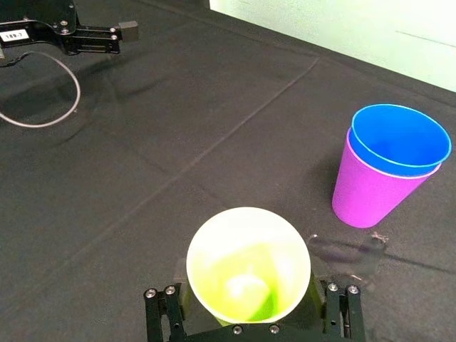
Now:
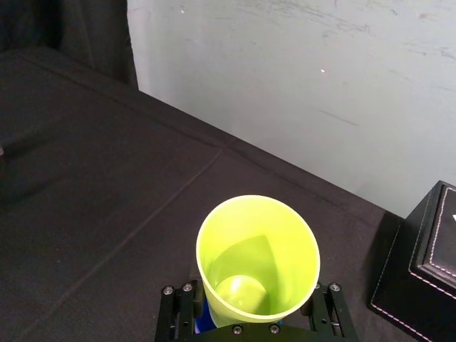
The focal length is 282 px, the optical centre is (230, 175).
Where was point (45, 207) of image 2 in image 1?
[157, 100]
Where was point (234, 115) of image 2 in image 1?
hidden
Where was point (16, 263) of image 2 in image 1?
[141, 139]
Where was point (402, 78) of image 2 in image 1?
out of view
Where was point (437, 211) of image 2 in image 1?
out of view
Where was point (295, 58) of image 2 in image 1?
out of view
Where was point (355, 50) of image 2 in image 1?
out of view
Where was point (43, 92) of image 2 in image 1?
[133, 16]
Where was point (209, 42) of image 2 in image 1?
out of view
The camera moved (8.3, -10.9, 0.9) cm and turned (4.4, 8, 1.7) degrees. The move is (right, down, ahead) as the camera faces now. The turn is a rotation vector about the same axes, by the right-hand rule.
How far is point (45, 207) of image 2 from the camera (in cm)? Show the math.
In image 1: (157, 100)
Lens distortion: small
With the camera's turn undone = (157, 100) rotated by (-4.4, -8, -1.7) degrees = (113, 123)
Parallax in y = 123 - 207 = -84 px
Pixels from centre = 123 - 175 = -52 px
Depth = (focal length * move down - pixels from centre * move ahead) / parallax = (282 * (-10.9) - (-52) * 0.9) / (-84) = (-3073.8 - (-46.8)) / (-84) = -3027 / (-84) = 36.0 cm
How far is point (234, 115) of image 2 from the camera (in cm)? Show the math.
In image 1: hidden, so can't triangulate
Depth ≈ 81.6 cm
